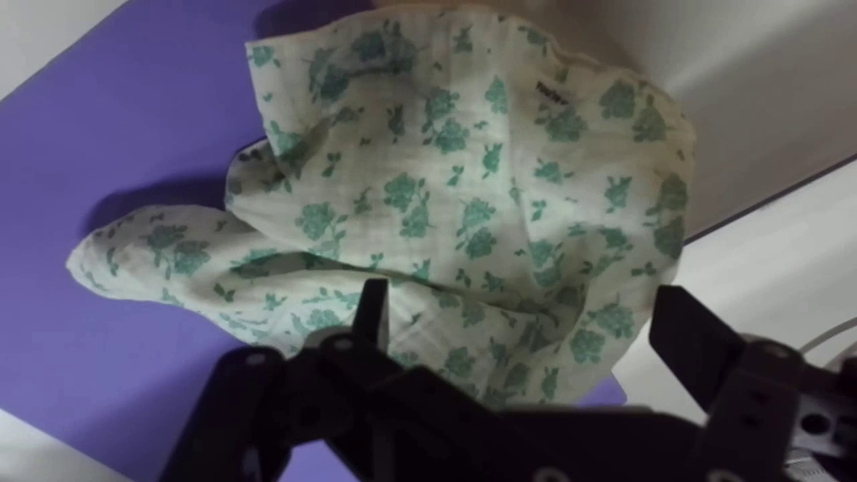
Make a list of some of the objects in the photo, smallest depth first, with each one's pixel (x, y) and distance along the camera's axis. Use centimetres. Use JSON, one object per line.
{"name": "purple mat", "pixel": [154, 104], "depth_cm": 18.5}
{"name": "white floral cloth", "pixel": [521, 200], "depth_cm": 19.3}

